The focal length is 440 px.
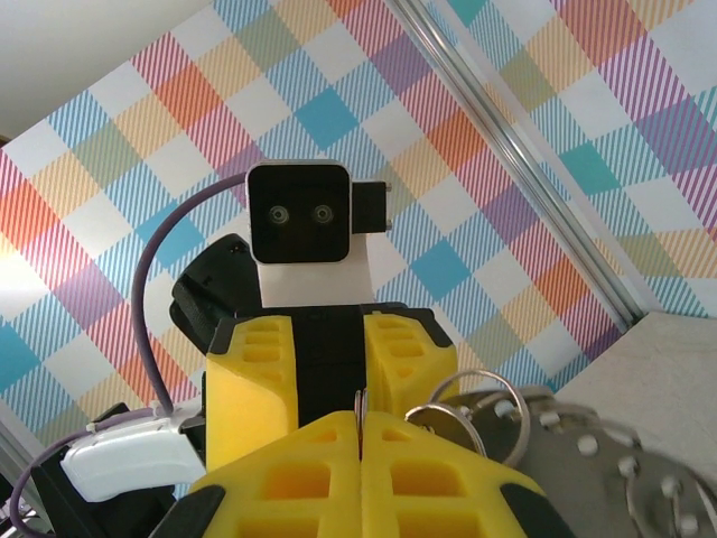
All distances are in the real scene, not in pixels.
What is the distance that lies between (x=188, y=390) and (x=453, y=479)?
79.4 cm

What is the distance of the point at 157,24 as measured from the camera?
2.274 m

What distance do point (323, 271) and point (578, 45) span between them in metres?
0.573

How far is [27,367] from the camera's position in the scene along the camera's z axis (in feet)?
2.458

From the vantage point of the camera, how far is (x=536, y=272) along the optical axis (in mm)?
849

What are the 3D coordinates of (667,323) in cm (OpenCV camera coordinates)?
(53.7, 9.1, 74.7)

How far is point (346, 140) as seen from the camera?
0.807 m

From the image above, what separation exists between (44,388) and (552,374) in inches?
36.61

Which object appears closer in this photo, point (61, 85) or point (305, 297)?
point (305, 297)

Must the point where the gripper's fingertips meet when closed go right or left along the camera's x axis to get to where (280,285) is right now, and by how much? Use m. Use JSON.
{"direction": "left", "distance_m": 0.033}

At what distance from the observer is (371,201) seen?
18.7 cm

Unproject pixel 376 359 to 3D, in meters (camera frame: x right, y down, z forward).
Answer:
(0.007, 0.027, 0.136)

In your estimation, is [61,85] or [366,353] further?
[61,85]

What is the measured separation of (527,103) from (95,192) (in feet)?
2.469

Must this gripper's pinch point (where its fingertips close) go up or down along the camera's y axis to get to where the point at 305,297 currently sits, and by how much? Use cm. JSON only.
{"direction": "up", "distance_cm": 2.3}

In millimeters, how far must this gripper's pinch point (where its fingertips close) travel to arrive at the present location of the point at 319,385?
89

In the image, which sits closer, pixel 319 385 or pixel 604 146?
pixel 319 385

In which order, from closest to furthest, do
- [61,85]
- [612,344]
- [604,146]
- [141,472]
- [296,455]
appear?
[296,455] < [141,472] < [604,146] < [612,344] < [61,85]

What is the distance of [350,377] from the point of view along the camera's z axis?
180 mm

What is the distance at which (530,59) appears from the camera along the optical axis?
0.661m

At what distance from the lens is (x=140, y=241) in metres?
0.769

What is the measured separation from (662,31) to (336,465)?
1.971 feet

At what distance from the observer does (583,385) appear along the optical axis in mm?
751

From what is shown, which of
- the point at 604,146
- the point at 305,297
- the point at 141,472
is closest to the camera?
the point at 305,297

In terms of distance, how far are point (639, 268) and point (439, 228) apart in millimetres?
352

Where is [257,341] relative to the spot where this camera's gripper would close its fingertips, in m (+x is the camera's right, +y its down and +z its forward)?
(-0.033, -0.012, 0.053)

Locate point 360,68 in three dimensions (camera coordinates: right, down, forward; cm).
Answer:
(1.3, -37.2, 80.9)
